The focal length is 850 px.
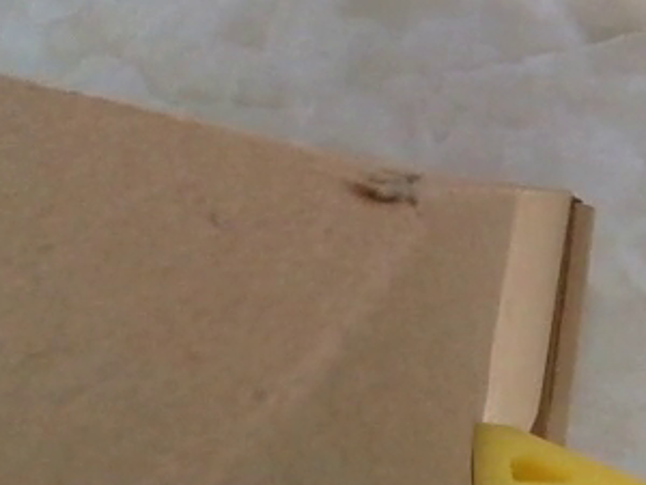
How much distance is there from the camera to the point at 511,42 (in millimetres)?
283

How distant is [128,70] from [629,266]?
0.193 metres

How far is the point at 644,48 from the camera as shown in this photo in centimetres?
26.9

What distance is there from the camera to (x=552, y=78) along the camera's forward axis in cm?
27.4

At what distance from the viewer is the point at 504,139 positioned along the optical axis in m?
0.270

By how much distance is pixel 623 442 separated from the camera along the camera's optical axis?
226mm

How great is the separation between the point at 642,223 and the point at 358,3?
0.432ft

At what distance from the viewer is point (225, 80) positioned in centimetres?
30.8

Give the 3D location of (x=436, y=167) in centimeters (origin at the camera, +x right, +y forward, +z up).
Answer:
(3.7, 27.2, 2.4)

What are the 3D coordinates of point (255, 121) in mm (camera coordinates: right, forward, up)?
(-23, 297, 42)

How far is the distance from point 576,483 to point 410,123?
21.3 centimetres

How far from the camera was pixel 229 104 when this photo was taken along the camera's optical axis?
30.3 cm

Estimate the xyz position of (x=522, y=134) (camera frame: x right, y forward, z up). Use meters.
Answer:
(0.065, 0.269, 0.035)

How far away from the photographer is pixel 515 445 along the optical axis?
0.086 metres

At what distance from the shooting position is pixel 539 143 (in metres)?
0.266
